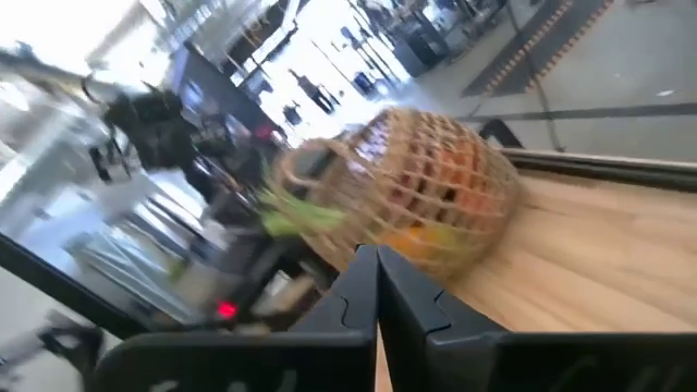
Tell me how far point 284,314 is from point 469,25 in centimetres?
456.6

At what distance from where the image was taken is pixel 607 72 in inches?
77.67

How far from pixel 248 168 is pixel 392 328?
2.726 feet

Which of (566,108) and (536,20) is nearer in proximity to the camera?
(566,108)

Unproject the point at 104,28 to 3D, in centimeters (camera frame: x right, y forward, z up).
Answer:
(-238.8, 344.9, 168.1)

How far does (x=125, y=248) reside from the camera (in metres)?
4.175

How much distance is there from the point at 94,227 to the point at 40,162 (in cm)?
88.0

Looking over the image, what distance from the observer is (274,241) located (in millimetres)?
1131

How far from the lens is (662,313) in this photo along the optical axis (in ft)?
1.020

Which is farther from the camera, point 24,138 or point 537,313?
point 24,138

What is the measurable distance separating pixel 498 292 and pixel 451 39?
464.5 cm

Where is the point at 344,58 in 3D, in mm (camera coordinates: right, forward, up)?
(-12, 4800, 1918)

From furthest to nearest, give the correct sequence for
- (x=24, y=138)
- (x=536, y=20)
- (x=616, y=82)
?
(x=24, y=138)
(x=536, y=20)
(x=616, y=82)

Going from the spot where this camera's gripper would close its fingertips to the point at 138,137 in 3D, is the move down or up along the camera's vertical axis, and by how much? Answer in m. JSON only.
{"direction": "up", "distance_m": 0.103}

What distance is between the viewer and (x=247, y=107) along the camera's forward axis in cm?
106.2

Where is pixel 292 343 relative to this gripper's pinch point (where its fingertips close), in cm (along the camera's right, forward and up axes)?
(-1.6, -7.5, 0.4)

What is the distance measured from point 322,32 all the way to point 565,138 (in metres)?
3.754

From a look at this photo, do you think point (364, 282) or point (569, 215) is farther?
point (569, 215)

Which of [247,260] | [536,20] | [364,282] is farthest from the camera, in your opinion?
[536,20]

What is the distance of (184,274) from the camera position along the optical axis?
1.225m

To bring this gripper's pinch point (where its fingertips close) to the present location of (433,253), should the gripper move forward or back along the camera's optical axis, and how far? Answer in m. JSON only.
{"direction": "forward", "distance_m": 0.354}

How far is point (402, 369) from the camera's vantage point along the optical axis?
75 millimetres

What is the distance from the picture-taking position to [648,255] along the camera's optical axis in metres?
0.353

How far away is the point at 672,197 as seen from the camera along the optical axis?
37.7 centimetres

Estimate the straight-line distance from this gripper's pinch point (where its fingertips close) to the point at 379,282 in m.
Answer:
0.027

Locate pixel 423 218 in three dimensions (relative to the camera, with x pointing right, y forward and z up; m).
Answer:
(0.097, 0.444, -0.025)

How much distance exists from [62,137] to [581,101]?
4859mm
